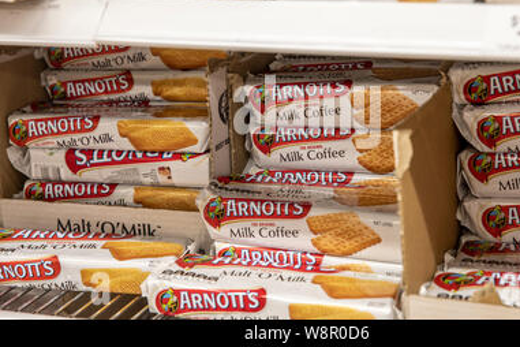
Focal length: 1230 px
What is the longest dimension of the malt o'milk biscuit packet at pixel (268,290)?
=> roughly 20.5 centimeters
